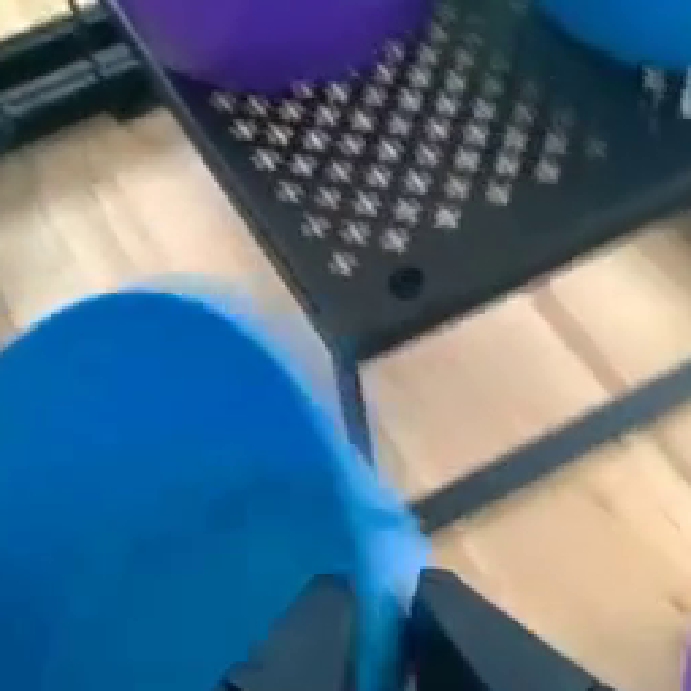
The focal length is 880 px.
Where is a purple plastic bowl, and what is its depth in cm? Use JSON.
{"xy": [256, 31], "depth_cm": 24.6}
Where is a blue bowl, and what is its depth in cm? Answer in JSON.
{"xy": [659, 17], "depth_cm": 23.4}
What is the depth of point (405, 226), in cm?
23.2
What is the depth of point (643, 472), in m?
0.338
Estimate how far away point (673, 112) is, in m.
0.242
